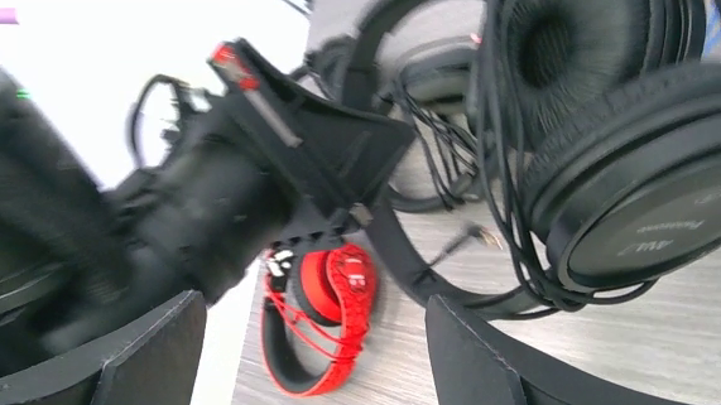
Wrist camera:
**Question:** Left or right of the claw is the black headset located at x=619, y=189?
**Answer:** right

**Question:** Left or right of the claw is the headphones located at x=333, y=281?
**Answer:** right

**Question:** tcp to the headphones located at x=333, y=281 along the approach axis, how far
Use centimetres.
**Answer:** 20.1cm

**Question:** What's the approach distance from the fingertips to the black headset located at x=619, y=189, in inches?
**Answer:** 0.3in

